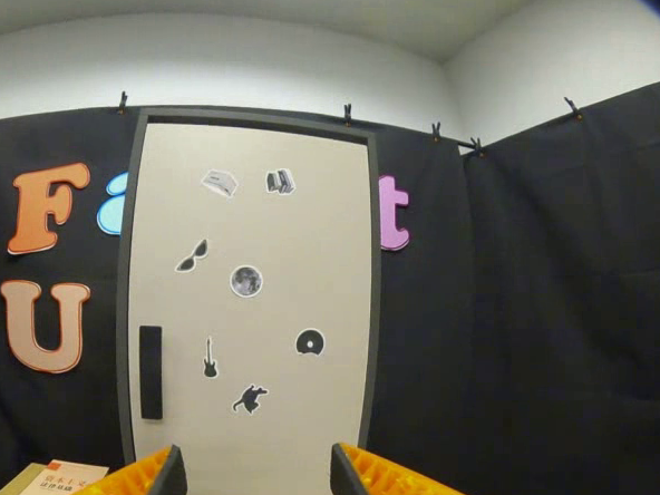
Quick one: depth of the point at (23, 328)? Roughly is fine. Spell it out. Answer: eighty-four centimetres
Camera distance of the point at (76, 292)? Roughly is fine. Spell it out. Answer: ninety-three centimetres
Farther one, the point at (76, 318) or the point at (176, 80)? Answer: the point at (176, 80)
